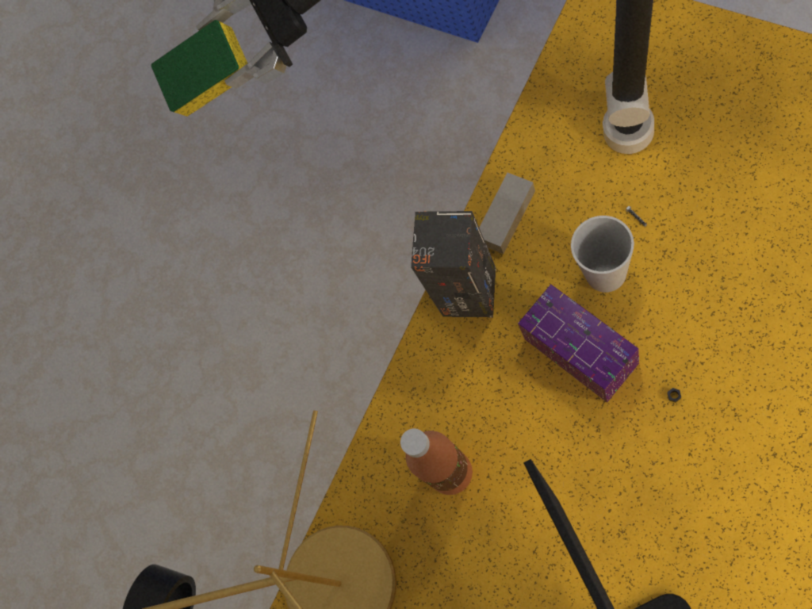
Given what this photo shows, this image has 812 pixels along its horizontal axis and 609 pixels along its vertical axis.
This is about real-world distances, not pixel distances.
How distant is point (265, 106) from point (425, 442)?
147.8cm

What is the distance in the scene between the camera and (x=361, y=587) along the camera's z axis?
4.496ft

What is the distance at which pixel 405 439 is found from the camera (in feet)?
3.910

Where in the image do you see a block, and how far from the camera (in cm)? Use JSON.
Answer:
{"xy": [506, 212], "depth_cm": 146.4}

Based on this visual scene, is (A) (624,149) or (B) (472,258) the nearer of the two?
(B) (472,258)

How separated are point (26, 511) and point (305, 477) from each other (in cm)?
63.7

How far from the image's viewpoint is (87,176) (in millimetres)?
2532

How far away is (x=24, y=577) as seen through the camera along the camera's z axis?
2261 millimetres

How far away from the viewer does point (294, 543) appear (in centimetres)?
215.5

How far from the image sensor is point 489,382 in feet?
4.687

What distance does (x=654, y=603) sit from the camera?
1.291m

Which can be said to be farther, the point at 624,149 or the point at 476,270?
the point at 624,149

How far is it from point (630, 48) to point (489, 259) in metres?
0.333

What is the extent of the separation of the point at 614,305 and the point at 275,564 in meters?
1.051

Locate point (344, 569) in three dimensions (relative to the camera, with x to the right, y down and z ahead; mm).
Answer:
(-80, 347, 1382)

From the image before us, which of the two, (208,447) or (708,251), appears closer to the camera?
(708,251)

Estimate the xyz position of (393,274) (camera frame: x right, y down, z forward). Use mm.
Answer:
(-27, -64, 2283)

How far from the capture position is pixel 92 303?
2.425 m

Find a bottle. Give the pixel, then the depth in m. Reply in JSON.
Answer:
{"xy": [436, 461], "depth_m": 1.240}
